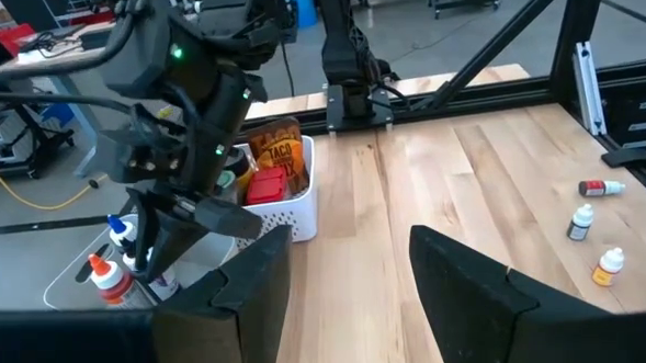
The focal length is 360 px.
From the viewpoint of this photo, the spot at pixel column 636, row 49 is 239.1 cm away.
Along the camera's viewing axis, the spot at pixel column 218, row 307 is 6.0 cm out.
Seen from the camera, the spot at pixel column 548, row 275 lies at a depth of 39.2 cm.
